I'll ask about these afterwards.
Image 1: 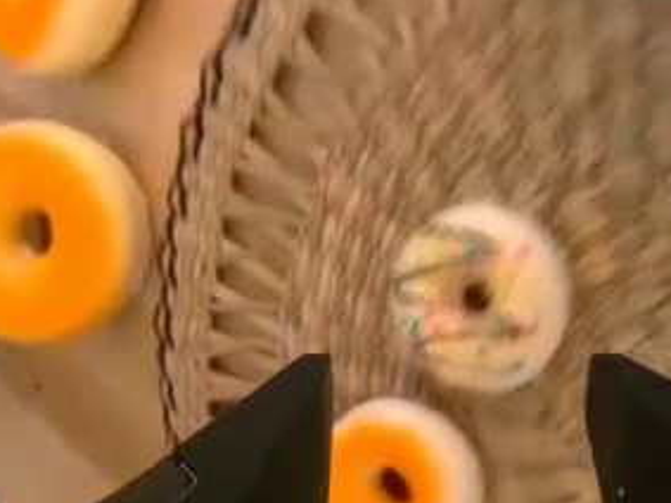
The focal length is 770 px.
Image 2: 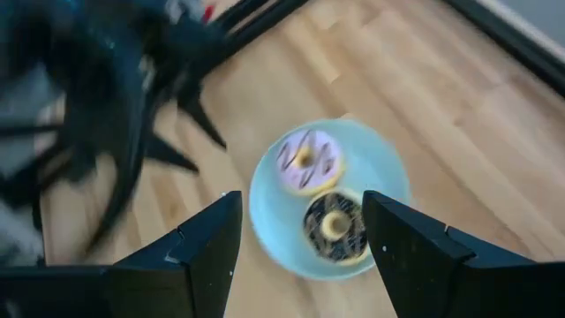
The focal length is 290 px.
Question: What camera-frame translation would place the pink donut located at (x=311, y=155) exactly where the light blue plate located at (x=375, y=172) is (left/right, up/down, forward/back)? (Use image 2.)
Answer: Right 7cm, then down 2cm, then back 1cm

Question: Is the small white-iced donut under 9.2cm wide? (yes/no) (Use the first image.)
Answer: Yes

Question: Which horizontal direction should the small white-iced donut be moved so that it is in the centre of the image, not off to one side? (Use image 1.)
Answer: Left

